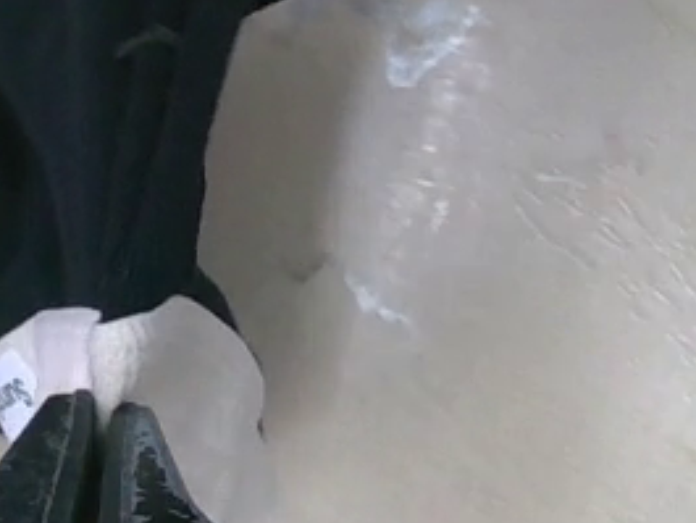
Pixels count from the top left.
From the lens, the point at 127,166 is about 16.7 cm away.
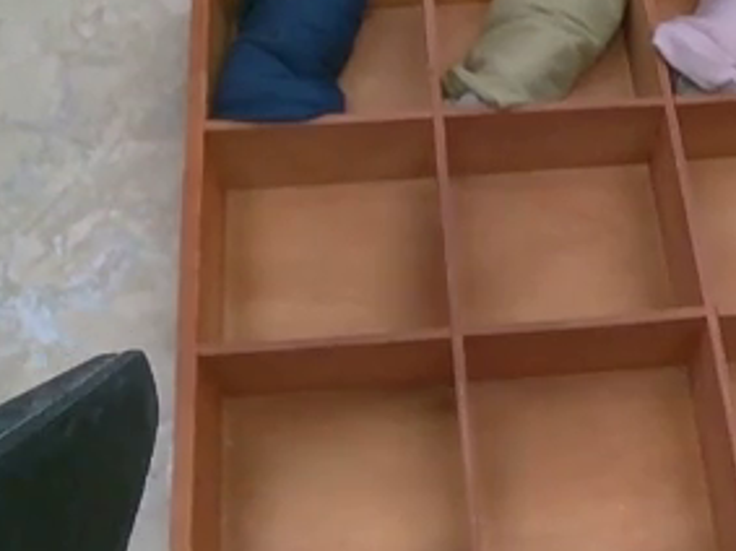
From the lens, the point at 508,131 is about 41.4 cm away.
